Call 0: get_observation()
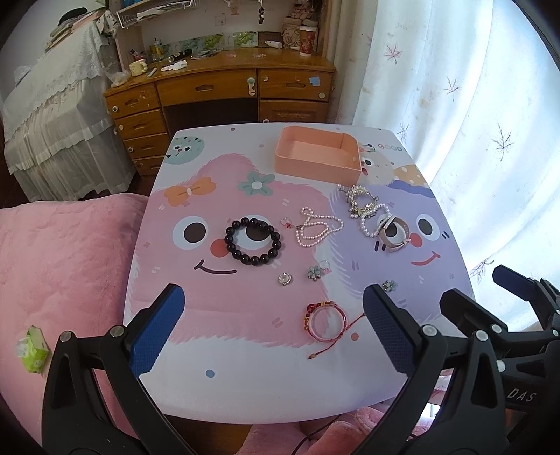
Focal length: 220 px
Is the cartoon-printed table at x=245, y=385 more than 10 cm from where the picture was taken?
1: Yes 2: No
1
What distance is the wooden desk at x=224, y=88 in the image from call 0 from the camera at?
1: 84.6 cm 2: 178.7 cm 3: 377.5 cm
1
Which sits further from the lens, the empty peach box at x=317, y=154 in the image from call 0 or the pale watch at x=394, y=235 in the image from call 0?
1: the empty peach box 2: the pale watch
1
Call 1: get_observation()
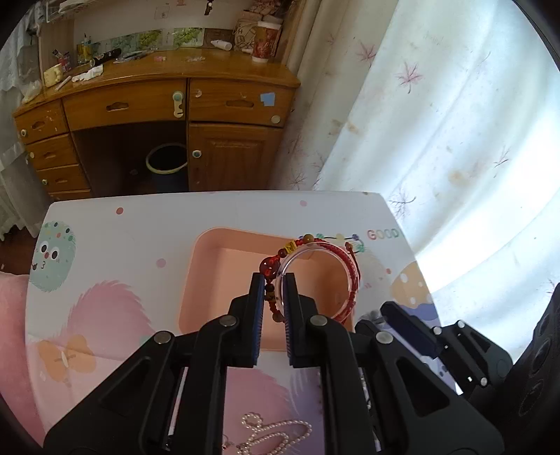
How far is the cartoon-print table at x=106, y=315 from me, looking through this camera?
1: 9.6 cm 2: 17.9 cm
2
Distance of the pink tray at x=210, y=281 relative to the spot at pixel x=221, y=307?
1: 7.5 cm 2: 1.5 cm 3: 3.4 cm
3
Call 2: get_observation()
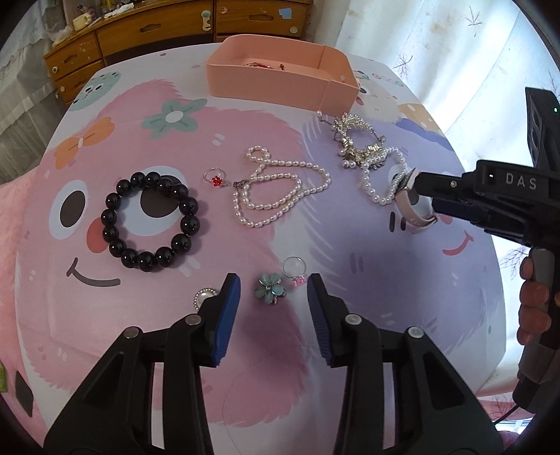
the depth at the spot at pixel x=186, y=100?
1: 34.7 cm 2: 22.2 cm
2
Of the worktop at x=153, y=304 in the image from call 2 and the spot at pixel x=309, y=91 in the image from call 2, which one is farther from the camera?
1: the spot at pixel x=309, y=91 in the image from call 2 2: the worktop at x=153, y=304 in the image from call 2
1
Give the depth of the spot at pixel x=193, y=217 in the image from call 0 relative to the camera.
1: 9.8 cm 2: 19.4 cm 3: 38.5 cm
3
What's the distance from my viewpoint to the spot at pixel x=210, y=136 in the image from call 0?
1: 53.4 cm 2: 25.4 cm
1
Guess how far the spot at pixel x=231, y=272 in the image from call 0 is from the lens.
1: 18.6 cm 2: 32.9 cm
2
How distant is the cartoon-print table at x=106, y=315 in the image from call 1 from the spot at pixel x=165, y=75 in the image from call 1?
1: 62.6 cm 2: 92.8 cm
1
